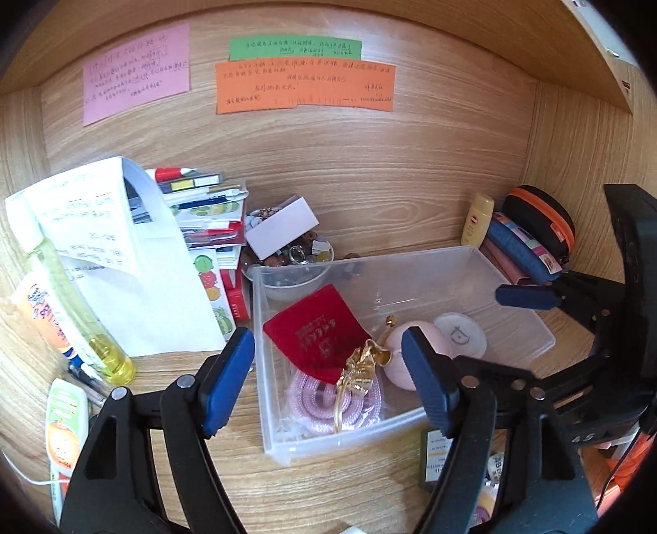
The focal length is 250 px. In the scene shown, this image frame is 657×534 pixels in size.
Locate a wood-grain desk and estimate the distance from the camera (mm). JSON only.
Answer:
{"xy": [238, 468], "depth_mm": 145}

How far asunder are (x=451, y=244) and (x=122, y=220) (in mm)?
450

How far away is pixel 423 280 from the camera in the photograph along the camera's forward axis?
0.946 feet

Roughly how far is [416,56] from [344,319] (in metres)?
0.33

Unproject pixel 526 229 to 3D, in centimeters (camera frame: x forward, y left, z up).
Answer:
(32.9, -33.5, 6.2)

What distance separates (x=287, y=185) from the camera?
294mm

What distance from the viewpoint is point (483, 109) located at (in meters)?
0.28

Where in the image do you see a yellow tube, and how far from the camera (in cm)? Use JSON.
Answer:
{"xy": [476, 220], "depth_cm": 35.8}

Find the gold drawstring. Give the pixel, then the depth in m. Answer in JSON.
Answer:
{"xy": [361, 370], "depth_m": 0.176}

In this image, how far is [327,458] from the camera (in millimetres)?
159

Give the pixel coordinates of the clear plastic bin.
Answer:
(522, 329)

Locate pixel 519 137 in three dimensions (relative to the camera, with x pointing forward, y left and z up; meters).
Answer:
(0.323, -0.353, 0.238)

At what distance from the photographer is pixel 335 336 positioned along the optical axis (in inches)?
8.12

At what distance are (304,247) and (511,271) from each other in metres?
0.33

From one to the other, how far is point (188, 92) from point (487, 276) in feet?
1.29

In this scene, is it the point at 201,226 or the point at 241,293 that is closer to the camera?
the point at 201,226

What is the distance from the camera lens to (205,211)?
0.19 meters

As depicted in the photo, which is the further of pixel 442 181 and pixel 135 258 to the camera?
pixel 442 181

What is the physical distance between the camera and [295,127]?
254 millimetres

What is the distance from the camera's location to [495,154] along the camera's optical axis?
339 millimetres

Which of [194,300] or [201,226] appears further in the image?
[194,300]

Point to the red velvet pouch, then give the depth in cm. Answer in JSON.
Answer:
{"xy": [316, 329], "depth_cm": 20.0}
